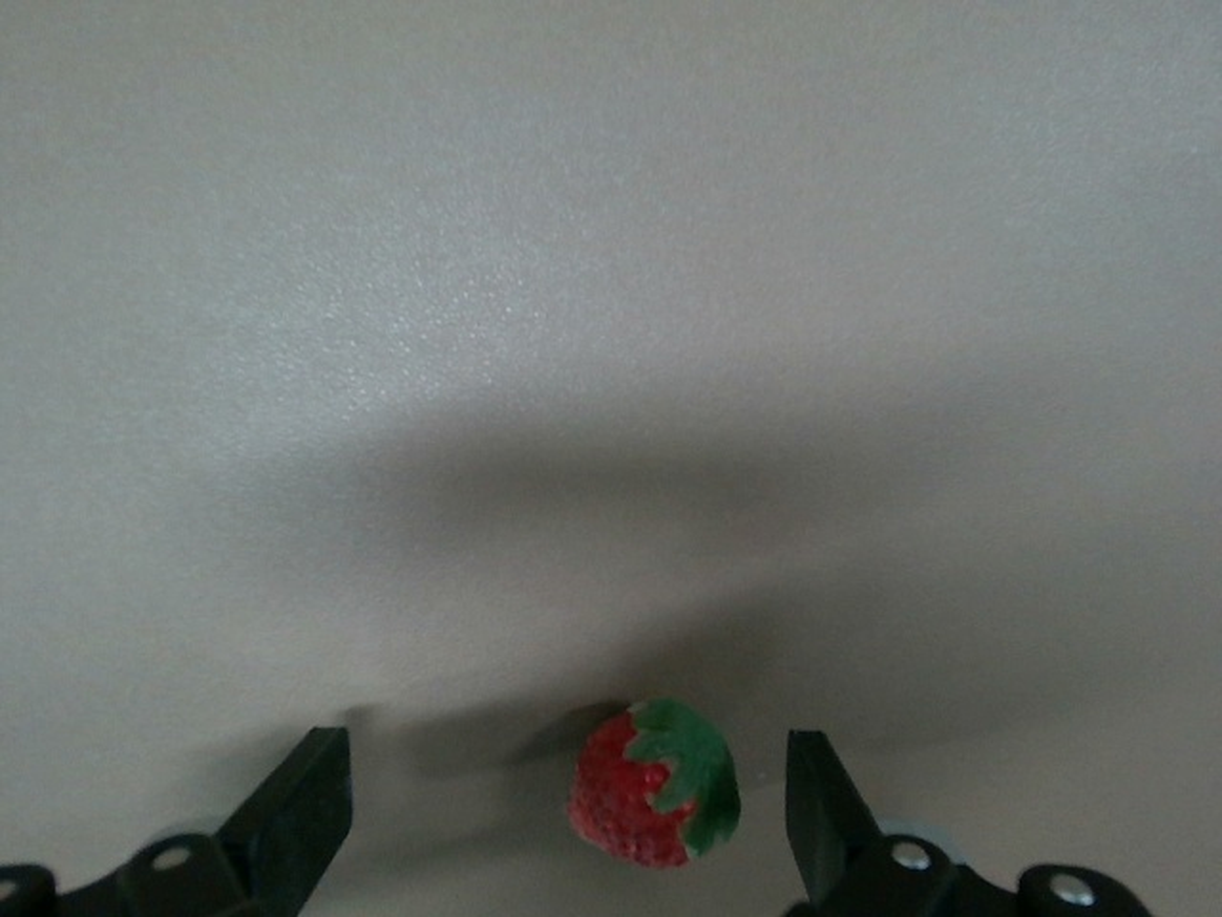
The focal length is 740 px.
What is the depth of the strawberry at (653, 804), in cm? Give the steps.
Actual size: about 3.0 cm
Edge pixels: (640, 864), (677, 702)
Size in the image = sqrt((677 - 640)^2 + (864 - 702)^2) = 166 px
Distance from the camera = focal length * actual size / size in the image = 740 * 3.0 / 166 = 13.4 cm
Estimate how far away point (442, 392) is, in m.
0.15
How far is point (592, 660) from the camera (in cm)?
15.5
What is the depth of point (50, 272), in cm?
14.0
